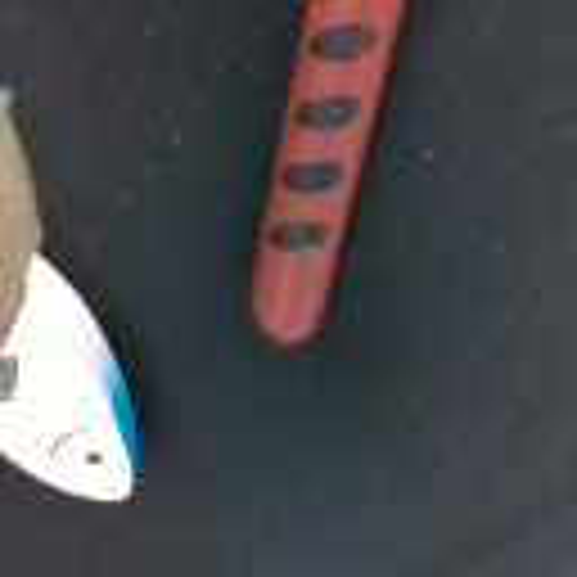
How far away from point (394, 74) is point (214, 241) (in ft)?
0.192

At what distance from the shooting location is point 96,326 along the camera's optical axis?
164mm

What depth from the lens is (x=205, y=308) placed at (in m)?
0.163

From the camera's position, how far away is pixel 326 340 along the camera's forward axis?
166 millimetres

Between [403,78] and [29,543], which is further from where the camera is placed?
[29,543]

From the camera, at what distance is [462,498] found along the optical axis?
18.9 centimetres

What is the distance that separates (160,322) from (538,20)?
0.385ft

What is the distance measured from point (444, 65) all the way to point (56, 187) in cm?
10.5

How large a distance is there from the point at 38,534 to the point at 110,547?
2.7cm

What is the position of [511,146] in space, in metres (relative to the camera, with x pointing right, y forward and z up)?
(0.057, 0.141, 0.028)

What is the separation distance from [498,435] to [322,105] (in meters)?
0.105

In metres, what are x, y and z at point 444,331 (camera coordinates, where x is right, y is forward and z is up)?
(0.046, 0.163, -0.008)

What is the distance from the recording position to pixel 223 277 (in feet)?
0.522

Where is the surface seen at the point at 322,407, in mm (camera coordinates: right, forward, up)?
(11, 177, -28)

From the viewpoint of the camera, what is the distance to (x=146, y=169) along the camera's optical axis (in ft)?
0.488

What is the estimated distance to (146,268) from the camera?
160 mm

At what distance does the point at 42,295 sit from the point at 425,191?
0.108 metres

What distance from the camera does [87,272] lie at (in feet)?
0.532

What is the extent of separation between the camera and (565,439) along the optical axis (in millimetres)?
177
